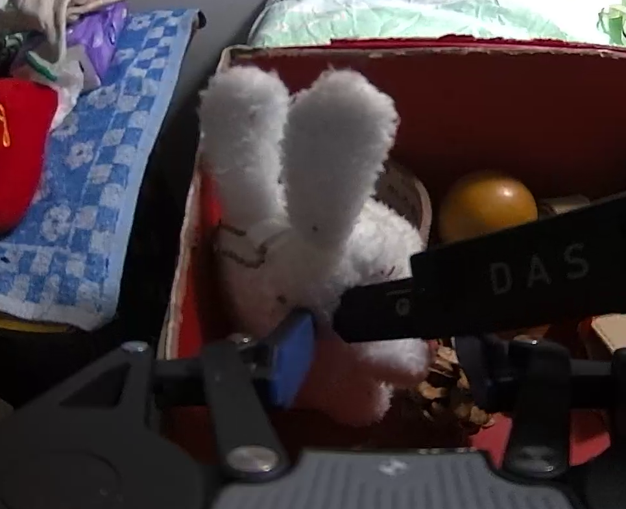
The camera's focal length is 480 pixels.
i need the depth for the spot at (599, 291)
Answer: 0.069 metres
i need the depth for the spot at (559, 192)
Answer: 0.273 metres
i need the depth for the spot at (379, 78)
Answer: 0.215 metres
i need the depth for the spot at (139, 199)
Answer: 0.367 metres
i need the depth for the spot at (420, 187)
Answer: 0.240 metres
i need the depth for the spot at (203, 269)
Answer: 0.153 metres
